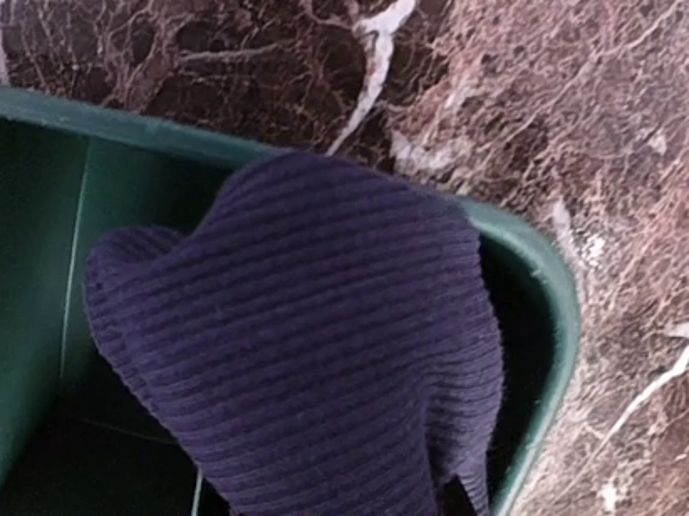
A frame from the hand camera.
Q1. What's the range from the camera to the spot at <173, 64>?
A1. 161 mm

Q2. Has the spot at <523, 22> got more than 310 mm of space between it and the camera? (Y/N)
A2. N

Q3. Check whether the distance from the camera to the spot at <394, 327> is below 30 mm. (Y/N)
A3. N

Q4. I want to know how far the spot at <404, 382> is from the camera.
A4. 69 mm

